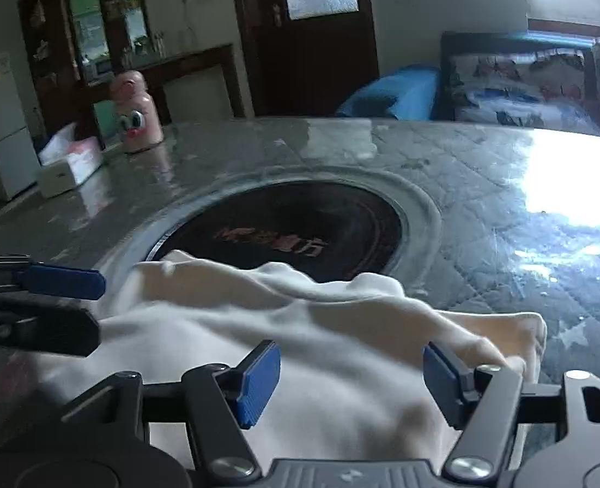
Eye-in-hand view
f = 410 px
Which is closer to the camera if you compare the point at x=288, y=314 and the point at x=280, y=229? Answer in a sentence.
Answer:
The point at x=288, y=314 is closest.
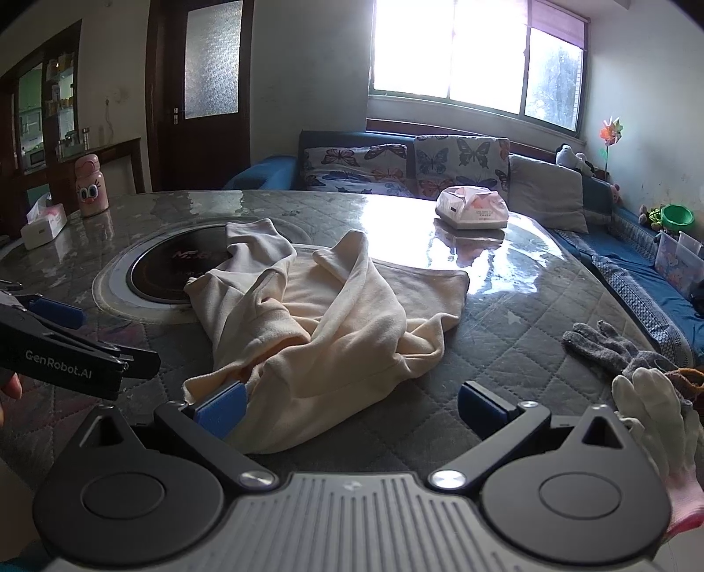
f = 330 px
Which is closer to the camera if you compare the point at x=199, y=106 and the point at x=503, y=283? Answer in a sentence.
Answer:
The point at x=503, y=283 is closest.
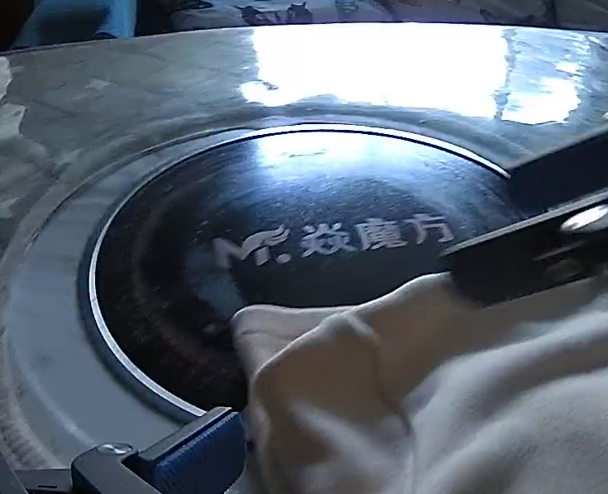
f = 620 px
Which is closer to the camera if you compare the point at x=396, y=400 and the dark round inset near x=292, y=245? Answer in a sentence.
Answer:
The point at x=396, y=400 is closest.
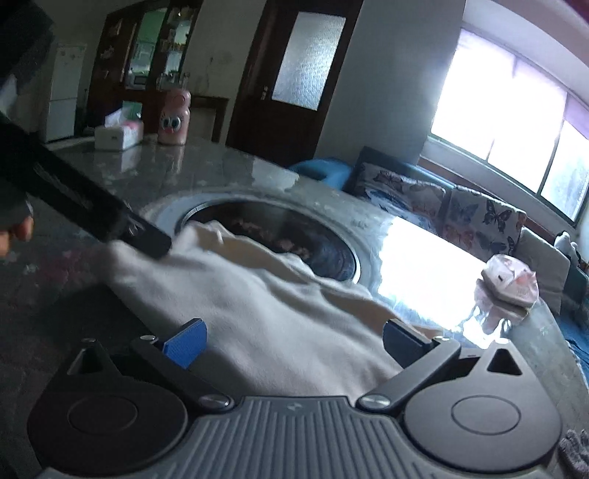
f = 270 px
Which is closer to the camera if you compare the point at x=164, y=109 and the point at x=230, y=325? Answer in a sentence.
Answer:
The point at x=230, y=325 is closest.
